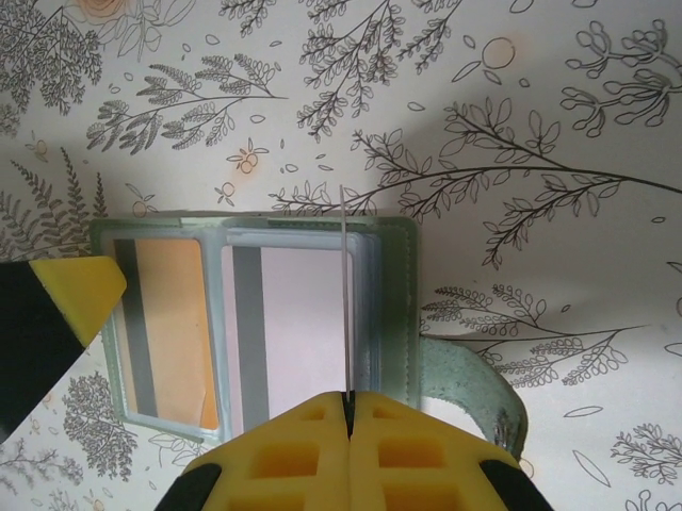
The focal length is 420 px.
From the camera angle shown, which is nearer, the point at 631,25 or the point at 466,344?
the point at 631,25

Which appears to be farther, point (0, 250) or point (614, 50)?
point (0, 250)

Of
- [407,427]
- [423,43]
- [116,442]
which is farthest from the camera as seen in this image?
[116,442]

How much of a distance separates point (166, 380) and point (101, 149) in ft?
0.370

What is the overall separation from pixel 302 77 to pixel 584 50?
0.089 metres

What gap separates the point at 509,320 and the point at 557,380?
0.076 feet

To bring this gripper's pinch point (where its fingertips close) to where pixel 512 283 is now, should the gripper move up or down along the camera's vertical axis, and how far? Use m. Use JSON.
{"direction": "up", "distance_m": 0.027}

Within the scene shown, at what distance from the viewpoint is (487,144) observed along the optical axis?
12.7cm

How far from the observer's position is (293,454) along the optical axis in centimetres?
7.2

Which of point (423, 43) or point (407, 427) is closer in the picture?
point (407, 427)

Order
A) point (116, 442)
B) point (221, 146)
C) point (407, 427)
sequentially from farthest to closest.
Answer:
point (116, 442)
point (221, 146)
point (407, 427)

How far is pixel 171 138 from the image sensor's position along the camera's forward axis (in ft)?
0.580

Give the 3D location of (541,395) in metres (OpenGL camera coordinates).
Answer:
(0.063, -0.045, -0.132)

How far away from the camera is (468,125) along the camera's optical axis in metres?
0.129

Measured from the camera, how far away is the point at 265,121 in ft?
0.515

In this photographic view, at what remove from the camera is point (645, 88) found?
110 millimetres

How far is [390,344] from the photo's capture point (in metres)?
0.144

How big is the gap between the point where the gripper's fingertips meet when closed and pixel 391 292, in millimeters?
57

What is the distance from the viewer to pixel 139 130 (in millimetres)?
183

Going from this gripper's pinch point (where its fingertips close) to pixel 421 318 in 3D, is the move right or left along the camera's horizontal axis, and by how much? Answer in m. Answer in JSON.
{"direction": "right", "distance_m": 0.026}

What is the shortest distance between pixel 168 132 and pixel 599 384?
18.5cm

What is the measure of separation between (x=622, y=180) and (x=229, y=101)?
0.137 metres

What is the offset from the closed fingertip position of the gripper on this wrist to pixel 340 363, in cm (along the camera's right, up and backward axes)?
(-0.2, -0.3, -5.6)

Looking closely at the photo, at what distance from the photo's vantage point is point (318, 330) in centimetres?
15.1

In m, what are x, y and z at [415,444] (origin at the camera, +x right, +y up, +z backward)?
(0.012, -0.033, -0.071)

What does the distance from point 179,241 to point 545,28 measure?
5.92 inches

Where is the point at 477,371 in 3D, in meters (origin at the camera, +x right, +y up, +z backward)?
(0.044, -0.038, -0.136)
